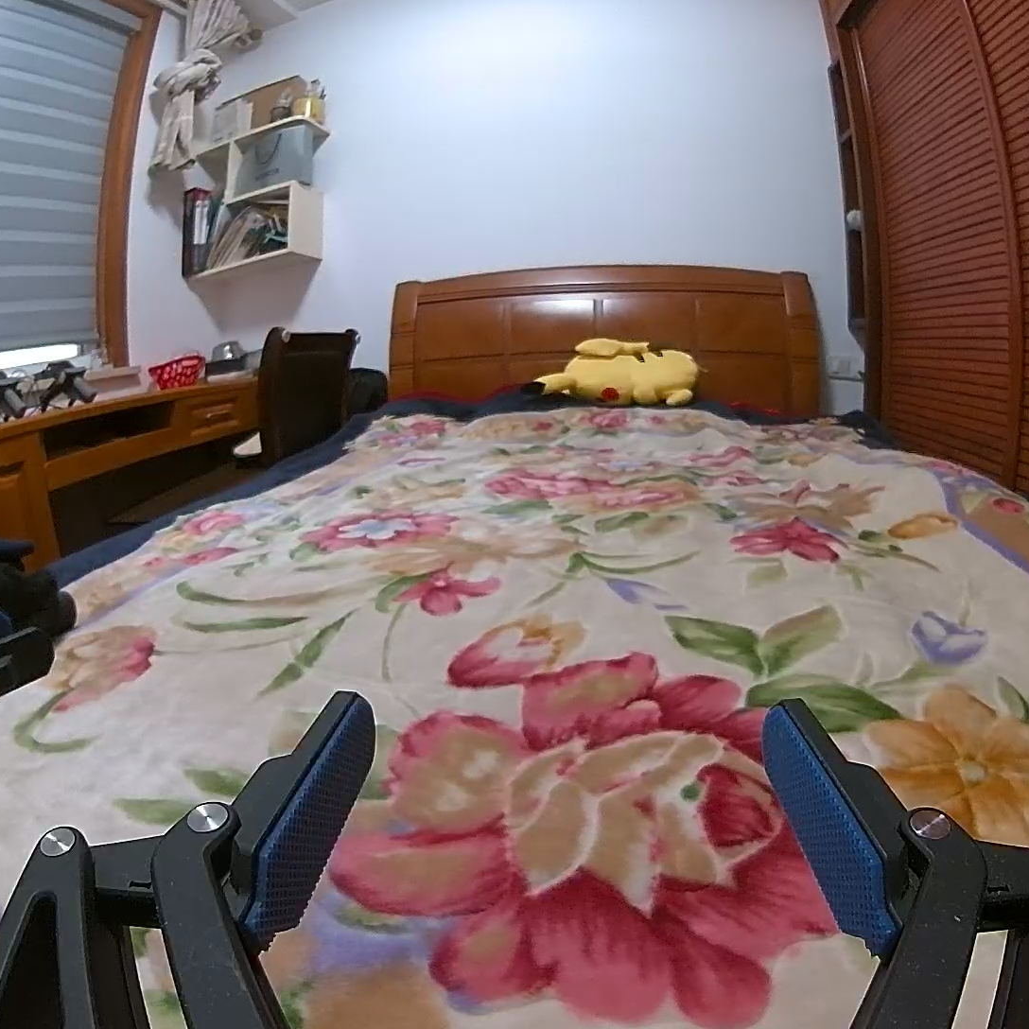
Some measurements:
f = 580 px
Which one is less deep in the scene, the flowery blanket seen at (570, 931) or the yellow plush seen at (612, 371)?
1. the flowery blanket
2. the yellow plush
1
